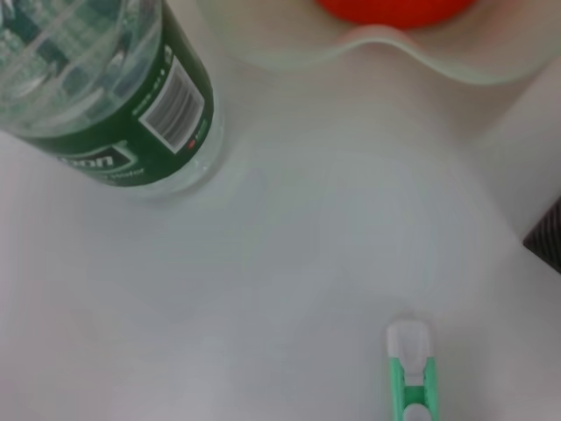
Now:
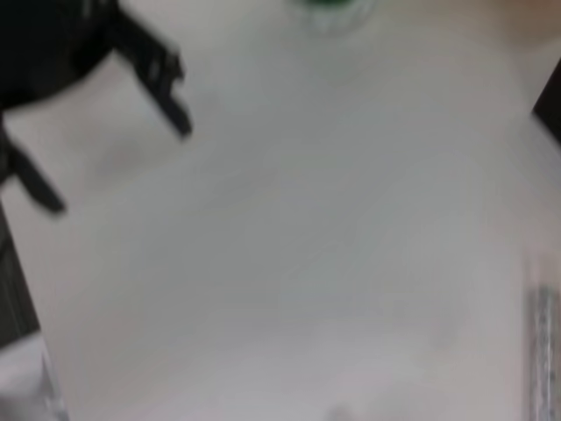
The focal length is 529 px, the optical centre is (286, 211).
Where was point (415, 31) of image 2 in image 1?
[300, 172]
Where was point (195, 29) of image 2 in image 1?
out of view
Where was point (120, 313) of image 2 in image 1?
out of view
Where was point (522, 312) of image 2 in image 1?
out of view
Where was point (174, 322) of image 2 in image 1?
out of view
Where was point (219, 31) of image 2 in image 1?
[6, 270]
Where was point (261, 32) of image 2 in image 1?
[72, 250]
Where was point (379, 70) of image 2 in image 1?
[273, 256]
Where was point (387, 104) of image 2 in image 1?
[306, 312]
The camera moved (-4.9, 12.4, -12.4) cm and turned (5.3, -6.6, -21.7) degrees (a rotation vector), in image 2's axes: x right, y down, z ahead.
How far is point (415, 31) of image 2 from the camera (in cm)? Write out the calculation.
In image 1: (300, 172)
Lens distortion: small
Without the rotation = (300, 172) rotated by (-5.3, 6.6, 21.7) degrees = (364, 239)
Shift in y = 239 - 31 = 208 px
Pixels from centre = 239 - 211 = 28 px
Depth = (focal length * move down - pixels from centre * move ahead) / shift = (529 * 12.4 - 28 * (-12.4)) / 208 = (6559.6 - (-347.2)) / 208 = 6906.8 / 208 = 33.2 cm
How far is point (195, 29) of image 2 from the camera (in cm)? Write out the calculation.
In image 1: out of view, so can't triangulate
Depth by eye ~ 35.5 cm
